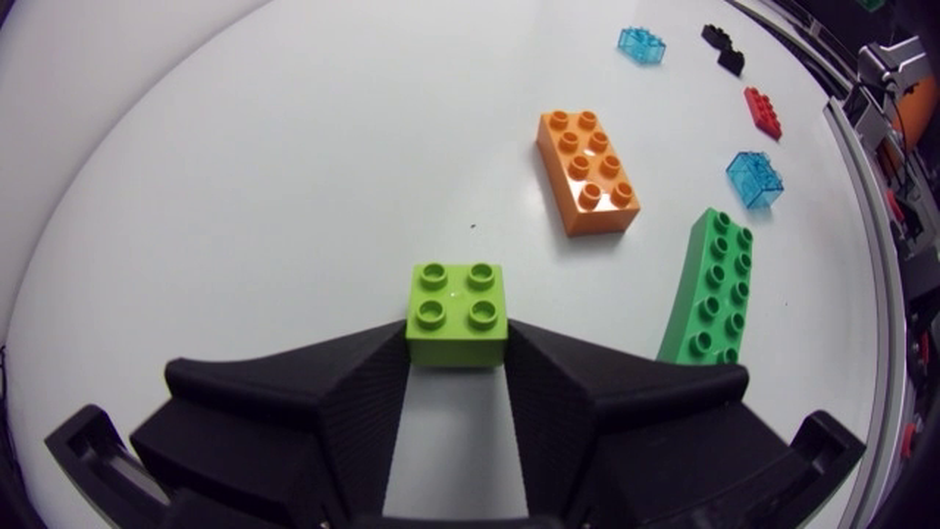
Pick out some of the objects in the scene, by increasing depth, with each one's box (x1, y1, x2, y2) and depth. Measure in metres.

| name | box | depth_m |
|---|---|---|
| orange toy brick | [536, 110, 640, 237] | 0.132 |
| transparent blue toy brick | [618, 28, 665, 65] | 0.214 |

